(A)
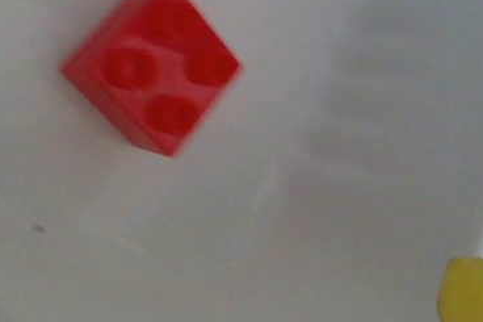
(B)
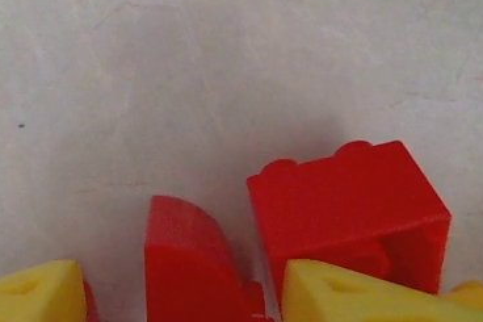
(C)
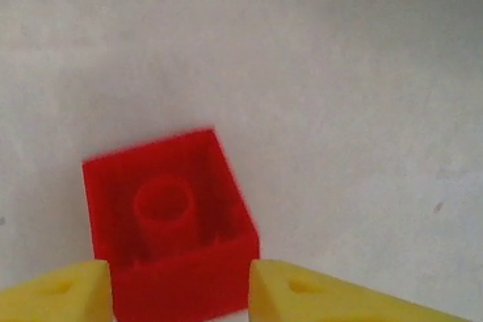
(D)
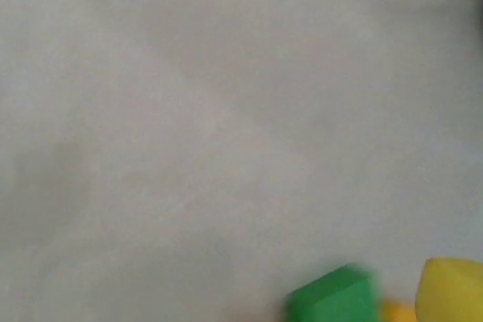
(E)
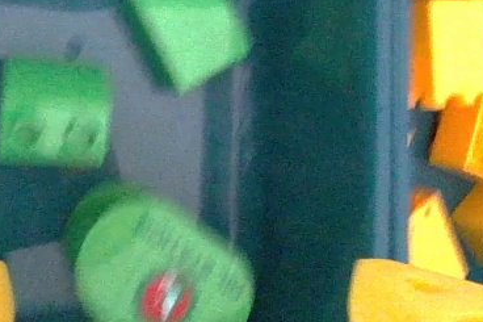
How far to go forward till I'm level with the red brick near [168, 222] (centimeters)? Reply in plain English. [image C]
Moving straight along its axis, the tool tip reaches the level of the red brick near [168, 222] after 1.6 cm.
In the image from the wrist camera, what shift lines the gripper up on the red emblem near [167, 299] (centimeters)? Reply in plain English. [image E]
Pointing the fingers straight at the red emblem near [167, 299] calls for a shift of 0.3 cm to the left and 5.6 cm down.
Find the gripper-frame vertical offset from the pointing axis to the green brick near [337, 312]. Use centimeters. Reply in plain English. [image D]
In the tool frame, the up-or-down offset from the tool line to the green brick near [337, 312] is 10.9 cm down.
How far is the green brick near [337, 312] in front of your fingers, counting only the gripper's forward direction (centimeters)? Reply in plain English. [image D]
In the gripper's forward direction, the gap from the tips to the green brick near [337, 312] measures 8.8 cm.
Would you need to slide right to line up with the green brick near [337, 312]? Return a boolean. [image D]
true
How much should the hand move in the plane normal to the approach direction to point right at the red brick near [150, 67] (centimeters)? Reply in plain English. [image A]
In the plane at right angles to the fingers, the tool must move to align with the red brick near [150, 67] by 0.7 cm to the left and 2.1 cm up.
